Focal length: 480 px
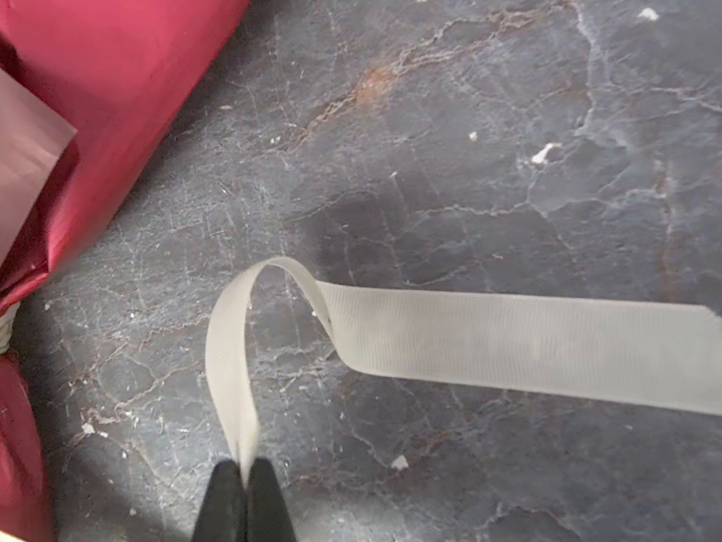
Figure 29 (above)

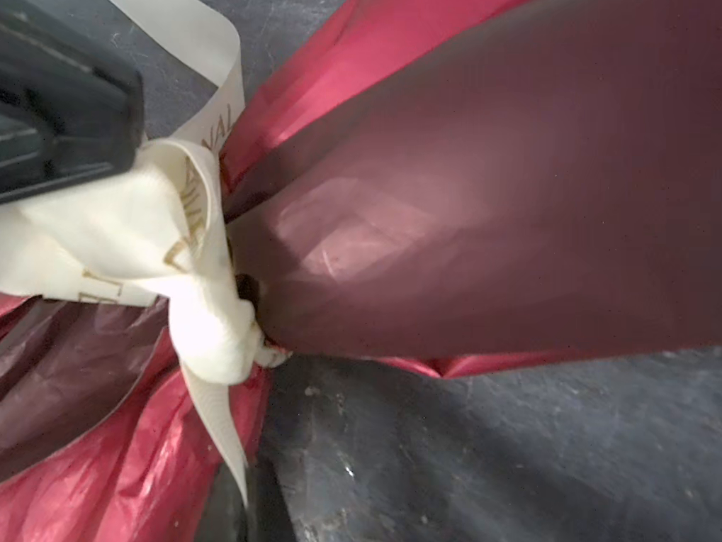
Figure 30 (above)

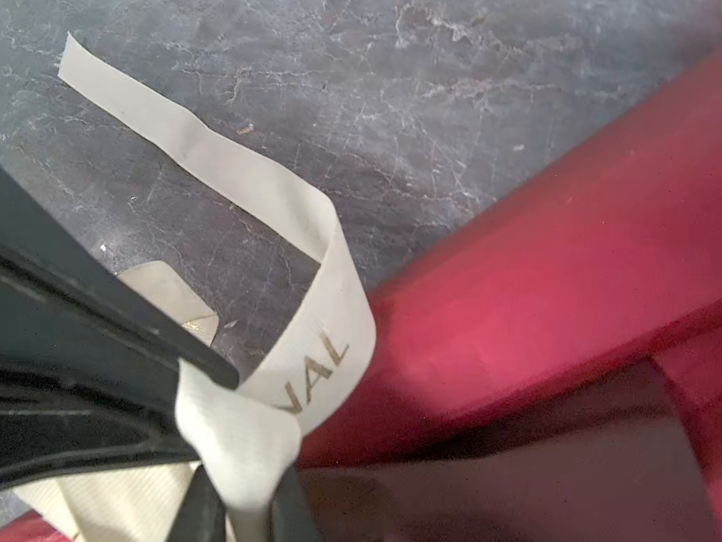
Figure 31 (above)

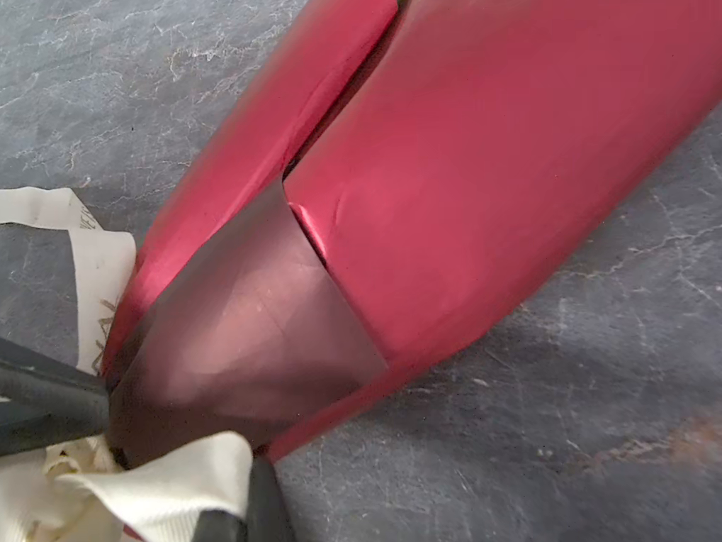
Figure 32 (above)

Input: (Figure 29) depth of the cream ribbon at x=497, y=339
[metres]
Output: 0.153
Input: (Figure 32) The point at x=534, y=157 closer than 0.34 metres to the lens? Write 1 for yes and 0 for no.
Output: 1
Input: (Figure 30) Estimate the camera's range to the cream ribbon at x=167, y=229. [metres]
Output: 0.075
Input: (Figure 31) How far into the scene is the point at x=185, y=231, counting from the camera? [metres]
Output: 0.213
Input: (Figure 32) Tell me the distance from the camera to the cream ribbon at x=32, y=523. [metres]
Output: 0.103
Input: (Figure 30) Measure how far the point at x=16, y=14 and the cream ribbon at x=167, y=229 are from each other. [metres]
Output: 0.038
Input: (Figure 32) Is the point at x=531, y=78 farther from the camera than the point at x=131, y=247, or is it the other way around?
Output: point at x=131, y=247
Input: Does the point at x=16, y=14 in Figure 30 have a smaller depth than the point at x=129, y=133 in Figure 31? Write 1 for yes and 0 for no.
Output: 1
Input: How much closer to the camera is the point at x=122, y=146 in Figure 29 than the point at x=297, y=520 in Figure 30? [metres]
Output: 0.024
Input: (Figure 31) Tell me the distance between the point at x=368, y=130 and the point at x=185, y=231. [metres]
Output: 0.095
